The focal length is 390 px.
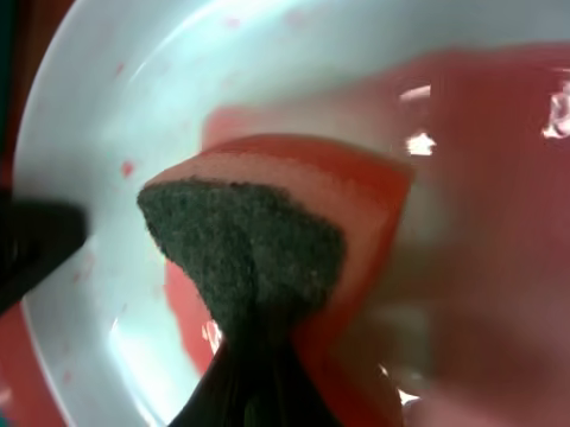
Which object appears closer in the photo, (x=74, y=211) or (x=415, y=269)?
(x=415, y=269)

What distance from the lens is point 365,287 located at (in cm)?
9.3

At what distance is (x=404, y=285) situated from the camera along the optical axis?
3.55 inches

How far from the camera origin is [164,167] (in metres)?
0.11

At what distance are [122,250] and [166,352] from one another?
3.6cm

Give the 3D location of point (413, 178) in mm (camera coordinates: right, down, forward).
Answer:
(28, -8, 86)

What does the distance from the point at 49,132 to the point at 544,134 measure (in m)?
0.12

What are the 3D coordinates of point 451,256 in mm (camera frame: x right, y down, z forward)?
(36, 9, 86)

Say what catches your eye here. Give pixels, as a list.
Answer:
- sponge (259, 225)

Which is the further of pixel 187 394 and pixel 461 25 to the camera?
pixel 187 394

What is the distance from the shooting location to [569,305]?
81 mm

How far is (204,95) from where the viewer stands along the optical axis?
9.7cm

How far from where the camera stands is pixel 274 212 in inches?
3.51

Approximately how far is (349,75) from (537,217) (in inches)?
1.86

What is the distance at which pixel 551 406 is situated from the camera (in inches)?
3.45

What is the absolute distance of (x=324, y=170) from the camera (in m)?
0.09
